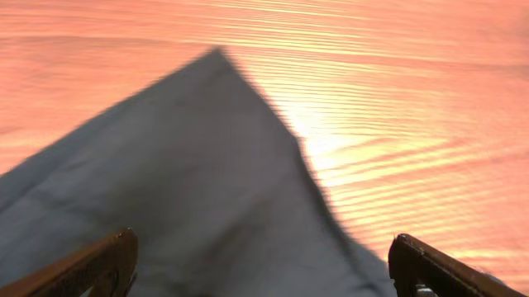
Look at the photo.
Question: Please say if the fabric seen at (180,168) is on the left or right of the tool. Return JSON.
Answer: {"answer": "left"}

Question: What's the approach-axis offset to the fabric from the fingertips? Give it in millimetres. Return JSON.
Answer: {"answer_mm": 138}

